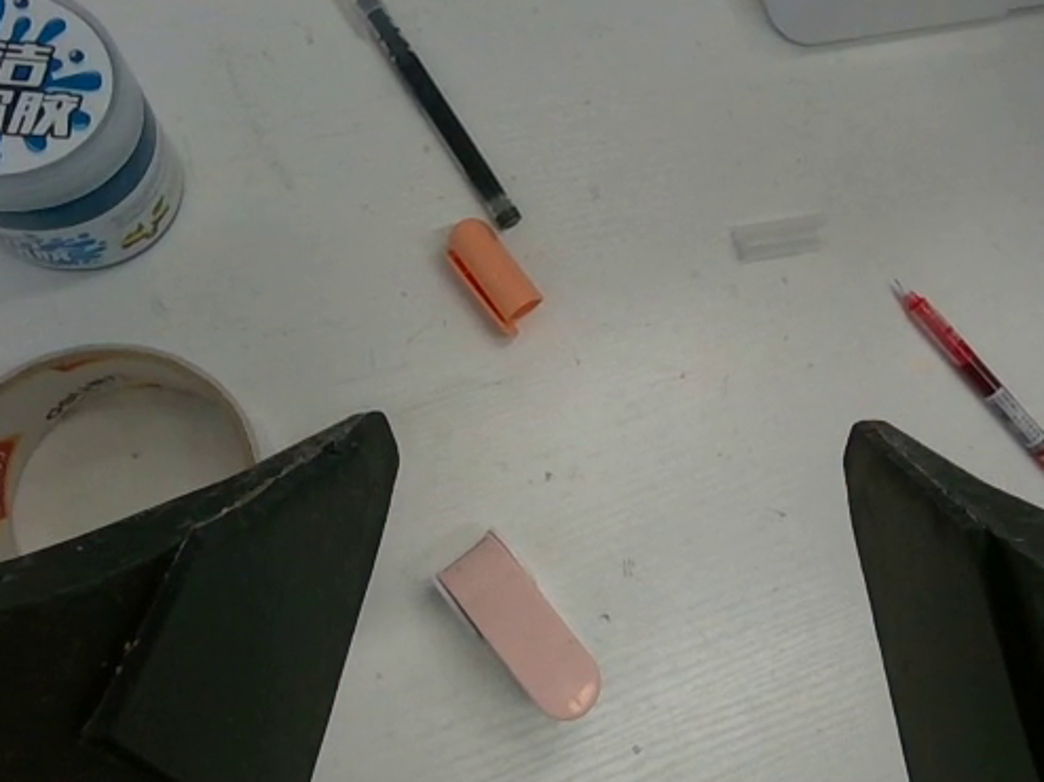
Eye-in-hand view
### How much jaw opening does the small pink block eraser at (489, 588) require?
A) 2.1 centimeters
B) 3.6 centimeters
A

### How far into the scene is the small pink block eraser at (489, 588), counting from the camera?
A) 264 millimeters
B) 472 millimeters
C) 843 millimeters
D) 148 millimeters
A

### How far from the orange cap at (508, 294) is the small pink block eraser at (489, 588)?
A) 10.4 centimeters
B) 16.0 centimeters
A

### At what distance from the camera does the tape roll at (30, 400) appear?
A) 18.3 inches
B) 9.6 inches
B

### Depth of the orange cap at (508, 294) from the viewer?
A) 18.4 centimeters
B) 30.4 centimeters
B

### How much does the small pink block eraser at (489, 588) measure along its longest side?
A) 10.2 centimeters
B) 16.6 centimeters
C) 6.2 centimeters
C

